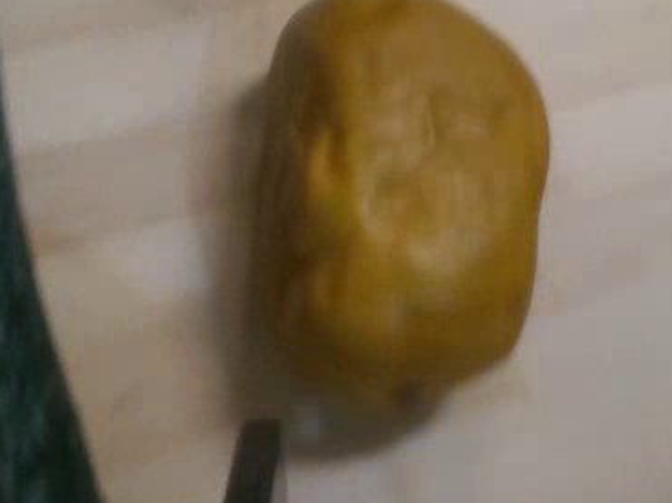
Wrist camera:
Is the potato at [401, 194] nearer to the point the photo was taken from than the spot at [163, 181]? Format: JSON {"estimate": true}
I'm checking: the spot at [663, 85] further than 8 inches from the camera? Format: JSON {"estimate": true}
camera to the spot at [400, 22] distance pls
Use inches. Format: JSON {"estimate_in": 9.0}
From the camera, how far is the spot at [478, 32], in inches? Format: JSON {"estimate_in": 9.3}
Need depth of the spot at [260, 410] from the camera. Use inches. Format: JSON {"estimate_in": 9.4}
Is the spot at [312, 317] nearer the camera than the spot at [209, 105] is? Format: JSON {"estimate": true}
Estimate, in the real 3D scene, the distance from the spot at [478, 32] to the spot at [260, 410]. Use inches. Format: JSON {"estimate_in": 3.7}
